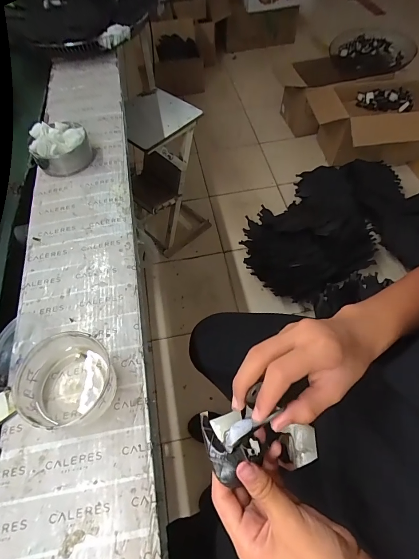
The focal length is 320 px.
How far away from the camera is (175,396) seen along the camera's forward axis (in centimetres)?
125.2

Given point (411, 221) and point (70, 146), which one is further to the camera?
point (411, 221)

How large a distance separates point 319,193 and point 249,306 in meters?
0.741

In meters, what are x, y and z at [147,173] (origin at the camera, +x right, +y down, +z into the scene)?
(-0.283, -0.483, 1.450)

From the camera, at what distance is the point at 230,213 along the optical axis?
1.731 m

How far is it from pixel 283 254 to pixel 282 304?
0.737 ft

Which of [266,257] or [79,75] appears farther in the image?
[266,257]

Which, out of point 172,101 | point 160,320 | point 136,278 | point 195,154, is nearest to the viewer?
point 136,278

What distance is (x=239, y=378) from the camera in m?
0.263

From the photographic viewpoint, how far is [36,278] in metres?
0.557

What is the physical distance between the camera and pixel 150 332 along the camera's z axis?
4.681 feet

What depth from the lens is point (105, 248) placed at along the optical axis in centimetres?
58.0

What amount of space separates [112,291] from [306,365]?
14.78 inches

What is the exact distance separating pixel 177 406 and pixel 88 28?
1.289 meters

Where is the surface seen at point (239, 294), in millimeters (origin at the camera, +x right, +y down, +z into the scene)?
(140, 70, 1512)

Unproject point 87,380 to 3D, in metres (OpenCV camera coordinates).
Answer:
(-0.172, 0.141, 0.448)

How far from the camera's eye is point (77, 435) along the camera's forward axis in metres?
0.419

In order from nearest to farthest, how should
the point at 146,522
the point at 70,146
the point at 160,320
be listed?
the point at 146,522
the point at 70,146
the point at 160,320

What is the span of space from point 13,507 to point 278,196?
5.482 ft

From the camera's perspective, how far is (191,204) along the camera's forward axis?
1.834 m

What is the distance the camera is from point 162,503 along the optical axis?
1.050 m

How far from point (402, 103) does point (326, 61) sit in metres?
0.635

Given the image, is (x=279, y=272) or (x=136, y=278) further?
(x=279, y=272)
